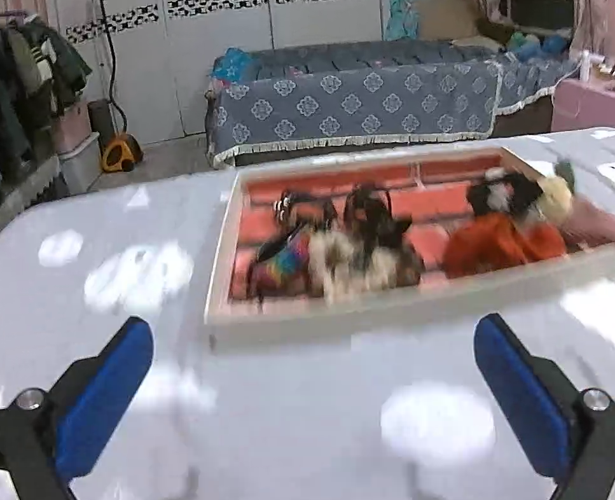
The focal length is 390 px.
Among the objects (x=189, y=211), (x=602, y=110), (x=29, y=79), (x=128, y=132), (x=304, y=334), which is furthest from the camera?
(x=128, y=132)

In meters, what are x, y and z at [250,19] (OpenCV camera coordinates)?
(-0.501, -1.978, 2.943)

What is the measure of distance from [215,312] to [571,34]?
2.900 metres

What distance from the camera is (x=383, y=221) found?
0.987ft

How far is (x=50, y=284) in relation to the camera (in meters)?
0.328

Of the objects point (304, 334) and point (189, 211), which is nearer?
point (304, 334)

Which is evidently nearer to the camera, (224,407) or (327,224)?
(224,407)

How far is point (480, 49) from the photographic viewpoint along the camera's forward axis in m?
2.583

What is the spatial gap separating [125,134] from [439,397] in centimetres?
322.6

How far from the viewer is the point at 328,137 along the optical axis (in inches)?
60.57

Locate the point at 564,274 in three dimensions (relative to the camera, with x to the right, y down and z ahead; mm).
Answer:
(189, 24, 245)

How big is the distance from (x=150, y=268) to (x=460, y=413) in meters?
0.283

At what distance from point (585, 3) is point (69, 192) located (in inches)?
148.68

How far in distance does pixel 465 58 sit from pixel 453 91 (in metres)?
1.169

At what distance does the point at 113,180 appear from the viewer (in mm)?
2679

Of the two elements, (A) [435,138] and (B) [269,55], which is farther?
(B) [269,55]

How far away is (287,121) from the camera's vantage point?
4.843ft

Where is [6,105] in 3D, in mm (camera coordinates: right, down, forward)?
(-1363, -598, 1284)

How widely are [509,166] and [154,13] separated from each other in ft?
11.136

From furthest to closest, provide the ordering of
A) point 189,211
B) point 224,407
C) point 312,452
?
point 189,211 > point 224,407 > point 312,452

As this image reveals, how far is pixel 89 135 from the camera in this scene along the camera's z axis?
8.755ft

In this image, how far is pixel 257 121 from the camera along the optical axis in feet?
4.769

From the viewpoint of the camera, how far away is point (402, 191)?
43.2cm
